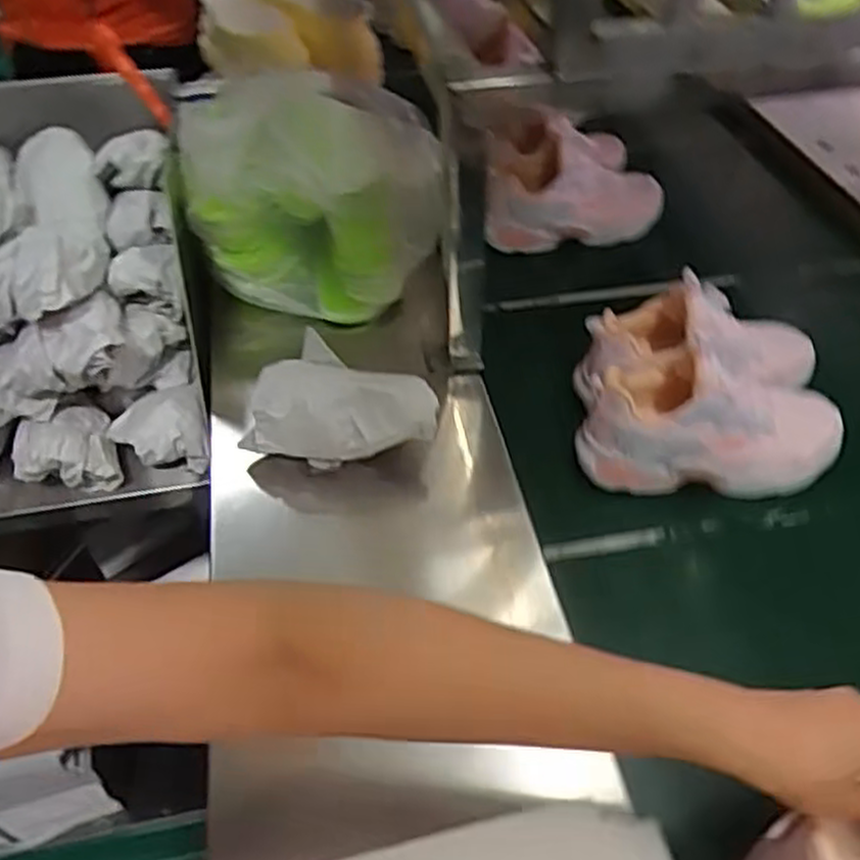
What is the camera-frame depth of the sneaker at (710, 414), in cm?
66.0
